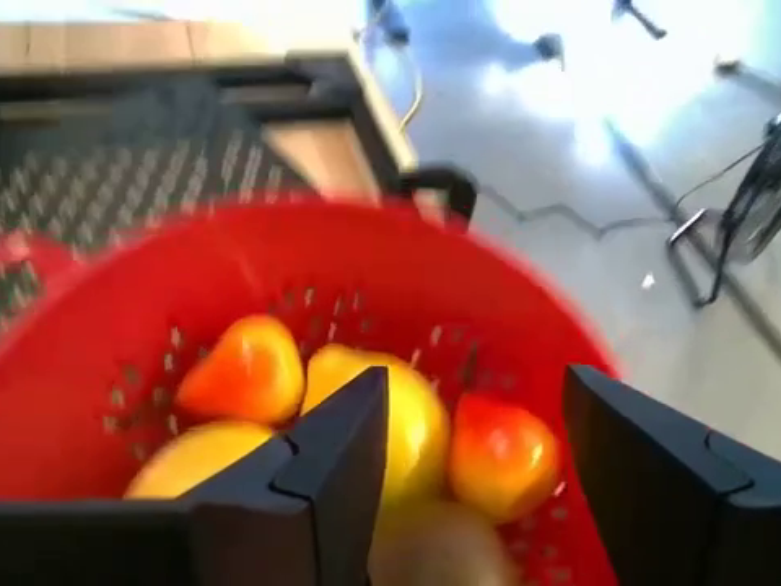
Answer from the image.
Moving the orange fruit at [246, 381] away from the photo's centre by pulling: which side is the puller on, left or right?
Left

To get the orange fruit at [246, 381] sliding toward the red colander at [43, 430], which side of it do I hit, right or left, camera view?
Right

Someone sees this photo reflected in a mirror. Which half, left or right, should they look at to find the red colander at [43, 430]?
Right

